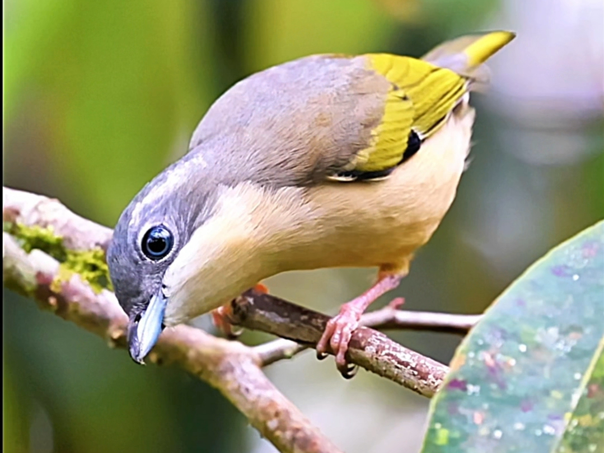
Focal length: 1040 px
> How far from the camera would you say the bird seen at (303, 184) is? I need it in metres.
0.252 m
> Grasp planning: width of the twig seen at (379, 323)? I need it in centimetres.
0.5 cm
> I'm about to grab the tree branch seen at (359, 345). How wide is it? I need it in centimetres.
0.8 cm
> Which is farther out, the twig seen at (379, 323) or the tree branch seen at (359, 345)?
the twig
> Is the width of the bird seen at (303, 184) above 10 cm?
no
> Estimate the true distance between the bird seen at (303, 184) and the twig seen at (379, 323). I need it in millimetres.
54 mm
